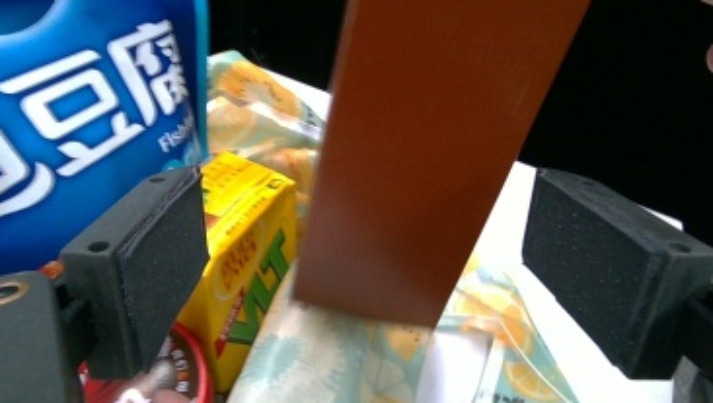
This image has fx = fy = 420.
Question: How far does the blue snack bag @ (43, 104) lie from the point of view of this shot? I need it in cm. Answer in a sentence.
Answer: The scene depth at the blue snack bag @ (43, 104) is 13.5 cm.

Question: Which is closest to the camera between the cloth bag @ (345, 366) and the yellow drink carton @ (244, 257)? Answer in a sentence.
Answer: For the cloth bag @ (345, 366) versus the yellow drink carton @ (244, 257), closer to the camera is the cloth bag.

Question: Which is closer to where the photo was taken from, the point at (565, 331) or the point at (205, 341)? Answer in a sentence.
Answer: Between the point at (565, 331) and the point at (205, 341), the one closer to the camera is the point at (205, 341).

